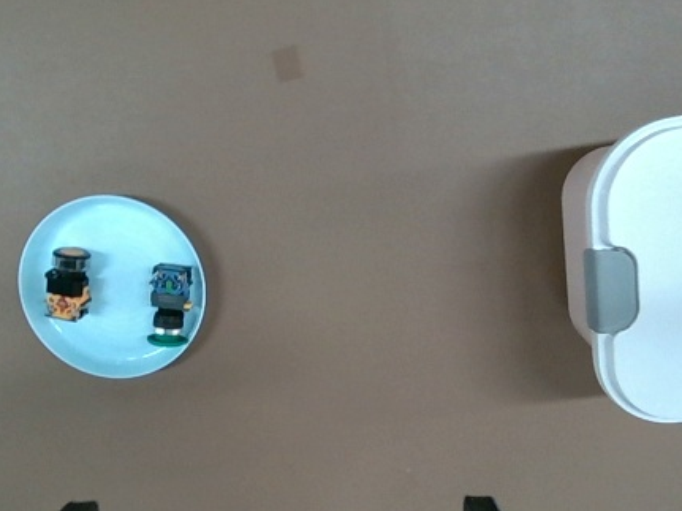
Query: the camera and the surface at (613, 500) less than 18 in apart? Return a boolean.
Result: false
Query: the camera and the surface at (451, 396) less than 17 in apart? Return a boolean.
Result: false
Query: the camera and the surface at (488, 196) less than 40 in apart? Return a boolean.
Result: true
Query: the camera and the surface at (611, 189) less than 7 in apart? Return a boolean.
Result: false
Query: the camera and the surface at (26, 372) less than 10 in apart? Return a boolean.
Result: false
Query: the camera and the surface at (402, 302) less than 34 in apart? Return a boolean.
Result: true
